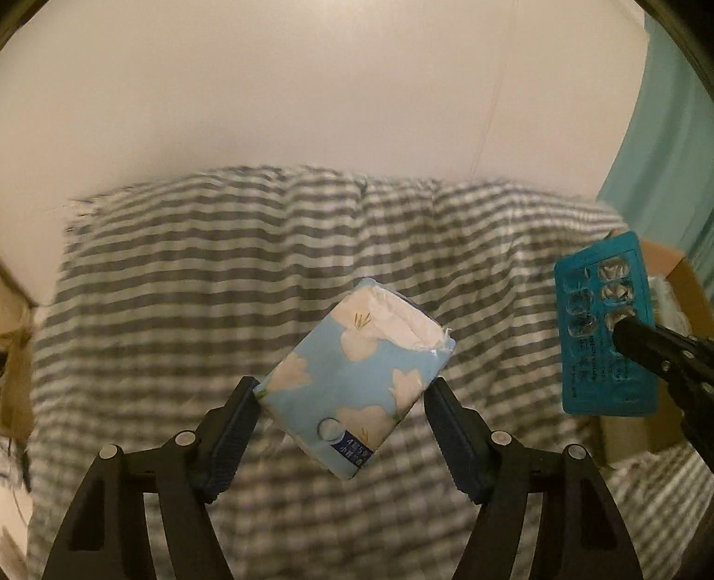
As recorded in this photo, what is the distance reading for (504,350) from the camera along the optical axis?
212 millimetres

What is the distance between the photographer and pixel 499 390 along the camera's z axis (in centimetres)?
19.1

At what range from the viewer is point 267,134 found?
26.1cm

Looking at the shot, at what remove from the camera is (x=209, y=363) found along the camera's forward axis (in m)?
0.175

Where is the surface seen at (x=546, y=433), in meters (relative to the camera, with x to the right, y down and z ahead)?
(0.150, 0.108, 0.166)

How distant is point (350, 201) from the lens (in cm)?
25.4

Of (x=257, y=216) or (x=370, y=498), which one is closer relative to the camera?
(x=370, y=498)

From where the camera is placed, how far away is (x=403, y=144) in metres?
0.299

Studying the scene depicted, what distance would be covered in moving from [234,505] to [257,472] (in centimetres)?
2.8

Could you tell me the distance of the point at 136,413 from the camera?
0.148 meters

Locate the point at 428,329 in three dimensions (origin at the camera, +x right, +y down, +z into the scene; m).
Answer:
(0.033, 0.018, 0.129)

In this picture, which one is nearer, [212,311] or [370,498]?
[370,498]

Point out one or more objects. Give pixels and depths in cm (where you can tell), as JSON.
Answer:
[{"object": "teal blister pack", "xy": [604, 324]}, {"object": "blue flowered tissue pack", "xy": [353, 375], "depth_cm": 11.3}]

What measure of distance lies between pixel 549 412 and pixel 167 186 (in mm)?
387

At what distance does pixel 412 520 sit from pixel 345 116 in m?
0.353

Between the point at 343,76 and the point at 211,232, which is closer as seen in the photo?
the point at 211,232

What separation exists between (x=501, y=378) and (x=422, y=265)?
11.7cm

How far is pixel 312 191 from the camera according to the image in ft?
0.825
